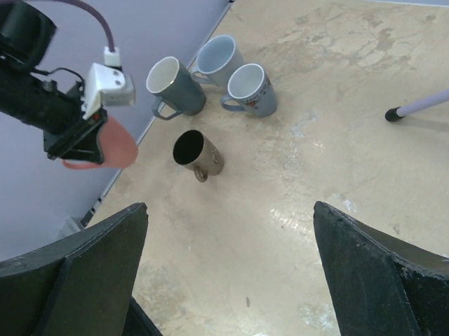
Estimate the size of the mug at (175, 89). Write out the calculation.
Actual span ≈ 11.6 cm
Opposite edges: (168, 56), (181, 114)
Span in pixels = √((181 − 168)² + (114 − 56)²) = 59 px
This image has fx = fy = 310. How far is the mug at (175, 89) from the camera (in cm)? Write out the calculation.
Depth = focal length × actual span ÷ span in pixels = 310 × 11.6 ÷ 59 = 60.9 cm
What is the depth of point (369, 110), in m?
0.478
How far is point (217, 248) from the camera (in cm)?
52.4
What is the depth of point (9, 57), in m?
0.334
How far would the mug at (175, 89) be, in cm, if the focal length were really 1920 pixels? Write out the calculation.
Depth = focal length × actual span ÷ span in pixels = 1920 × 11.6 ÷ 59 = 377.5 cm
